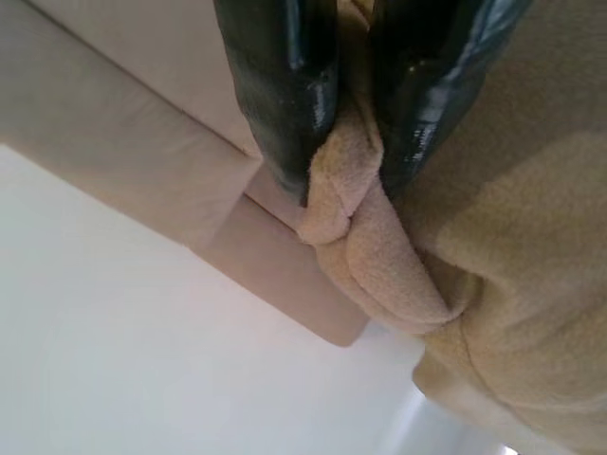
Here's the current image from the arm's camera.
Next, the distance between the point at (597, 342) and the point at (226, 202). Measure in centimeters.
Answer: About 80 centimeters
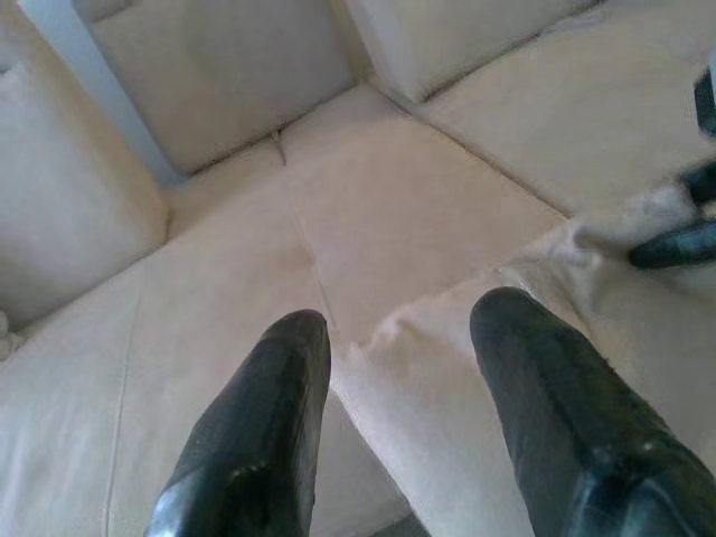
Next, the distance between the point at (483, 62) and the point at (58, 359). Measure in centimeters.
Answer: About 95 centimeters
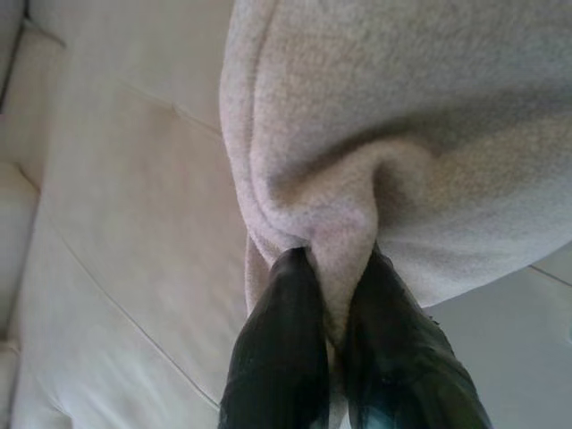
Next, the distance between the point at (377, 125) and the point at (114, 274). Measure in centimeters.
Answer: About 50 centimeters
